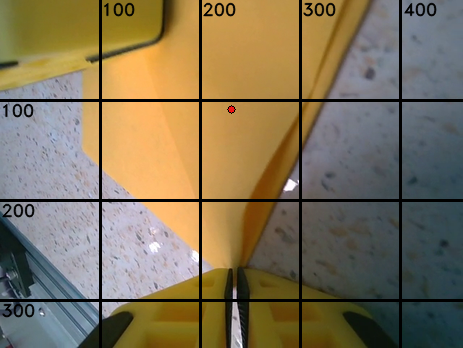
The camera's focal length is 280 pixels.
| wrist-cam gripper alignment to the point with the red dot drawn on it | left by 0.2 cm, up by 5.5 cm |
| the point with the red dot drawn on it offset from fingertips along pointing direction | 0.7 cm |
